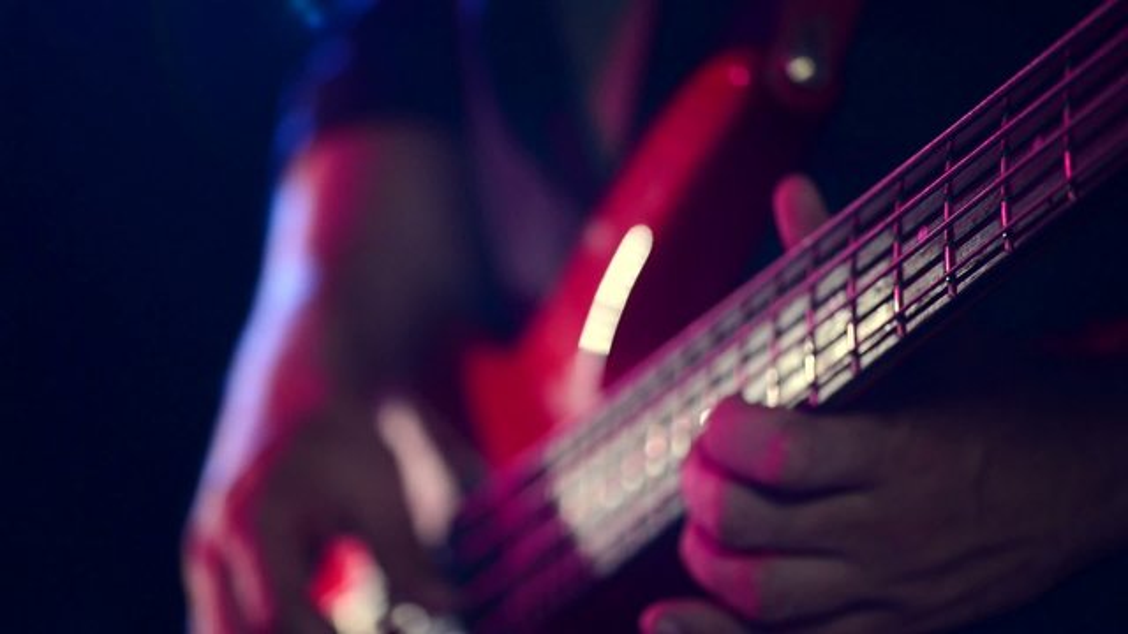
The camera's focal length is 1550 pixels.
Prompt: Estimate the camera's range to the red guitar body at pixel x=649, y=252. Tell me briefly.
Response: Somewhere near 29.9 inches.

